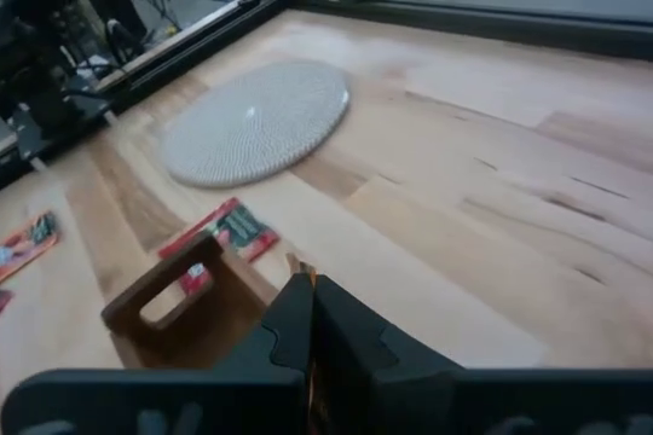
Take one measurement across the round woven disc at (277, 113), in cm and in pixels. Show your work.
Actual size: about 19.0 cm
Endpoints: (168, 168), (345, 80)
Size in the image = sqrt((345 - 168)^2 + (168 - 80)^2) = 198 px
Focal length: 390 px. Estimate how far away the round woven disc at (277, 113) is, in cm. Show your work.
Depth = focal length * actual size / size in the image = 390 * 19.0 / 198 = 37.4 cm
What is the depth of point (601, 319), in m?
0.177
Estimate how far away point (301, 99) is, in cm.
37.9
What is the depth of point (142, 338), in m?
0.207
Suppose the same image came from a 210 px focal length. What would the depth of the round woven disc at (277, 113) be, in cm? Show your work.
Depth = focal length * actual size / size in the image = 210 * 19.0 / 198 = 20.2 cm
